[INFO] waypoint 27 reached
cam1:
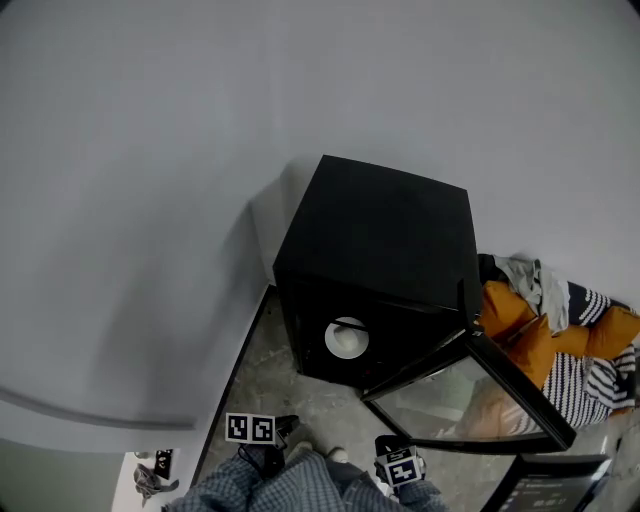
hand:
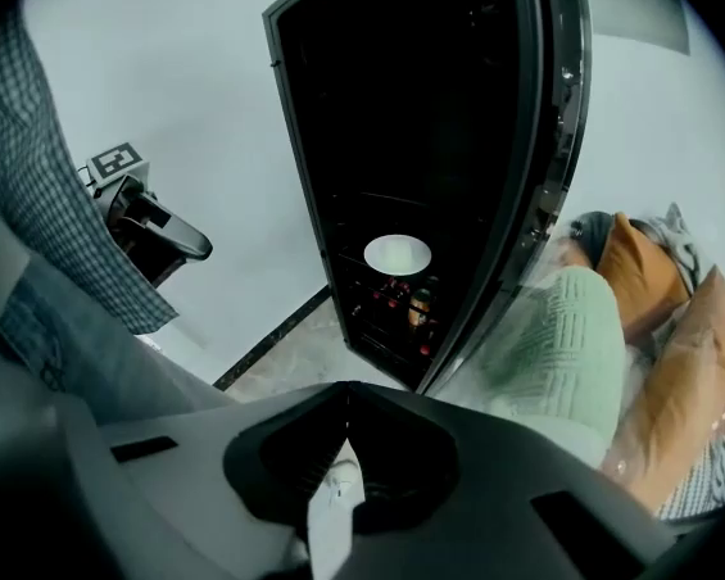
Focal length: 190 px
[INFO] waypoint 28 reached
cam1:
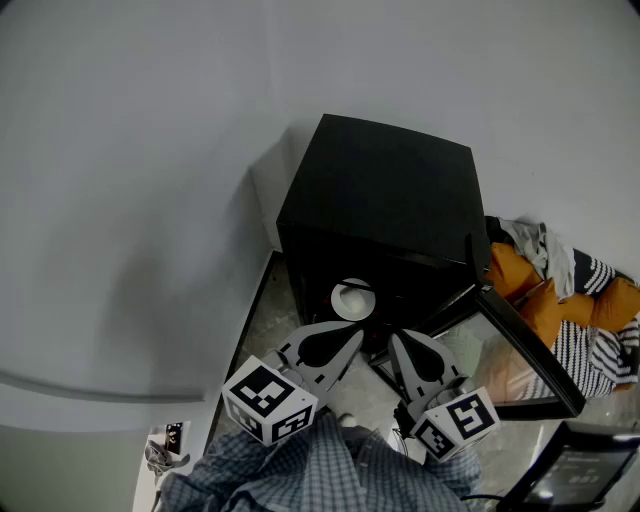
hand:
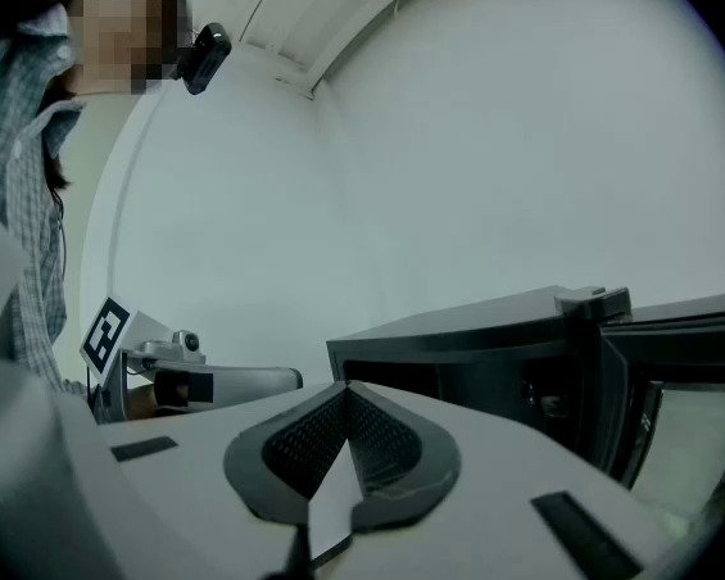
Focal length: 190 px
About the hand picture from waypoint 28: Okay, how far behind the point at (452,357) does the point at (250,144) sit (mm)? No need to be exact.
425
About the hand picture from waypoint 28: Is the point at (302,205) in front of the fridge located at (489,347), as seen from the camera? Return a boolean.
False
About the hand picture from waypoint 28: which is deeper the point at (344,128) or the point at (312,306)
point at (344,128)
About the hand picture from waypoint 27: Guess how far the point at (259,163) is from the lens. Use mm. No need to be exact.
501
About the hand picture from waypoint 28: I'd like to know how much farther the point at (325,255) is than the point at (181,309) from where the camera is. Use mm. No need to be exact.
354
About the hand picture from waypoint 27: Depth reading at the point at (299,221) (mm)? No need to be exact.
714
